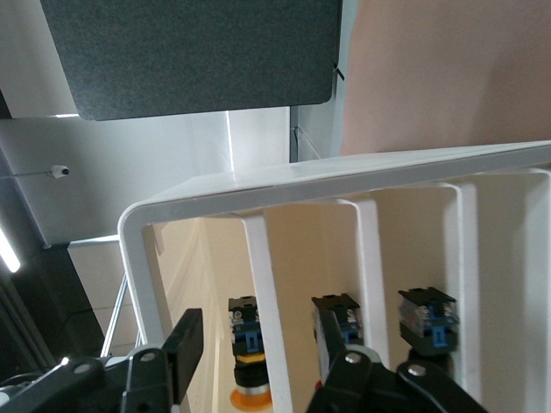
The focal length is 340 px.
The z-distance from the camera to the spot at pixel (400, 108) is 17.7 inches.
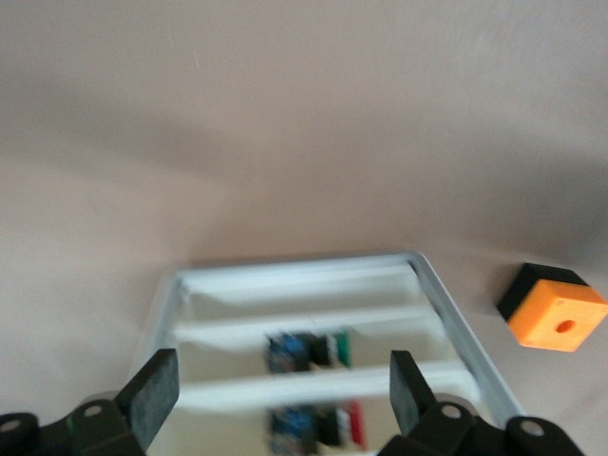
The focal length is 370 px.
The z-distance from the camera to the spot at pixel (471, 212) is 15.7 inches.
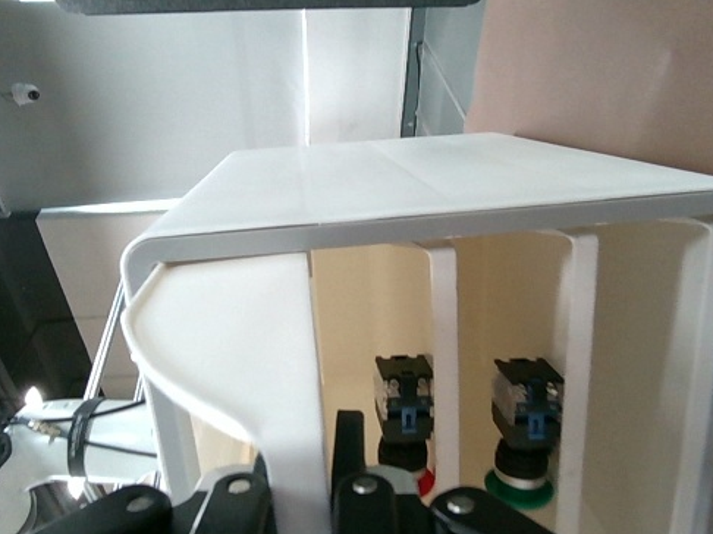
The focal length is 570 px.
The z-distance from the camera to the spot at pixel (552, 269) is 11.4 inches.
